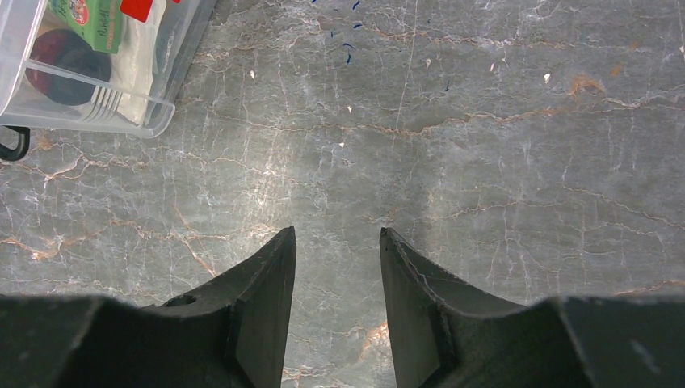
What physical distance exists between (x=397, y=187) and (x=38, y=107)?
19.4 cm

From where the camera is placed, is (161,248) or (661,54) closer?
(661,54)

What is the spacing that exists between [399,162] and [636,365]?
0.670 ft

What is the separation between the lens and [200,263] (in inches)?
10.23

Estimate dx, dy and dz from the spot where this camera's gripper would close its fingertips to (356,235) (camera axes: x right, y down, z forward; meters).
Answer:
(0.012, 0.011, 0.090)

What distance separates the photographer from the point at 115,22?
18.6 centimetres

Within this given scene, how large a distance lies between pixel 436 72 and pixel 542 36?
6.5 cm

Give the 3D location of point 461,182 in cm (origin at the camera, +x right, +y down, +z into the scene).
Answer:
(7.8, -0.8, 22.6)

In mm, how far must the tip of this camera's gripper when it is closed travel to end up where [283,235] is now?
28

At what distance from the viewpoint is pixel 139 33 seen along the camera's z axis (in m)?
0.20

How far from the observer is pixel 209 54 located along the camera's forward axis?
0.807 feet

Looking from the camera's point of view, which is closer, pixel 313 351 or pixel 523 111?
pixel 523 111

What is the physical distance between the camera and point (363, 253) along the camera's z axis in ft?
0.79

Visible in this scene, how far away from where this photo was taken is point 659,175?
0.680ft

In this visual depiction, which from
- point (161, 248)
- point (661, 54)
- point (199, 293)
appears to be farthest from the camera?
point (161, 248)

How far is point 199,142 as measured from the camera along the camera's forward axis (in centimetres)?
25.2

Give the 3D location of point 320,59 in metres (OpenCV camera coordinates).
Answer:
(-0.014, -0.091, 0.233)

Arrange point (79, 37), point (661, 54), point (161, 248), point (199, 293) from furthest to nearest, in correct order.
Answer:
1. point (161, 248)
2. point (661, 54)
3. point (79, 37)
4. point (199, 293)

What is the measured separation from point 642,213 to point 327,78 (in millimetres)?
214

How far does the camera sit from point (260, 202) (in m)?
0.25

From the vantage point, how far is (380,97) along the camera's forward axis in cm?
22.9

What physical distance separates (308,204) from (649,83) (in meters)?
0.22

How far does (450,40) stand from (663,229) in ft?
0.57

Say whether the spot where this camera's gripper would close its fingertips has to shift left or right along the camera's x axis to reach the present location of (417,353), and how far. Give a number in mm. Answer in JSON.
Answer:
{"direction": "right", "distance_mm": 18}

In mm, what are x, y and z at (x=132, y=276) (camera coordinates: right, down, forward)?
(-162, 64, 270)

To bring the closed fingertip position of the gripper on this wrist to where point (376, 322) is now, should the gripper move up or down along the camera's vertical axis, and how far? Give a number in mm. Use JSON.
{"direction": "down", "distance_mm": 72}

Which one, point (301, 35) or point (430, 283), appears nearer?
point (430, 283)
